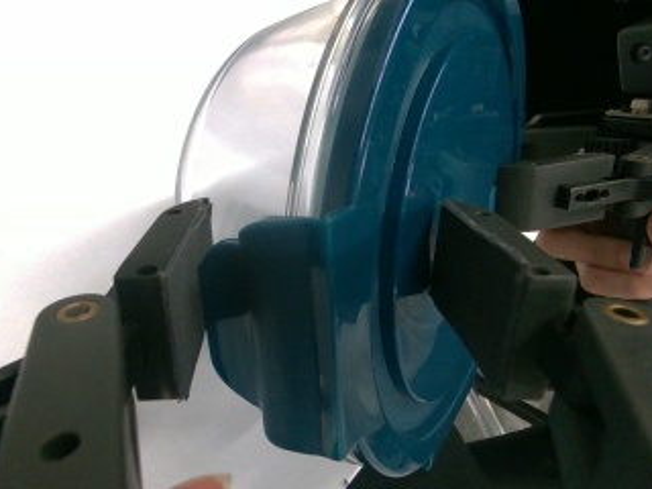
- the spot at pixel (581, 237) camera depth (centimetres): 23.7
- the spot at pixel (384, 45) camera depth (centimetres): 9.3
- the spot at pixel (41, 337) camera depth (centimetres): 6.3
- the spot at pixel (70, 288) camera depth (centimetres): 14.5
- the spot at pixel (245, 432) camera depth (centimetres): 17.3
- the spot at pixel (379, 27) camera depth (centimetres): 9.4
- the spot at pixel (426, 237) z distance from camera (centimetres): 12.0
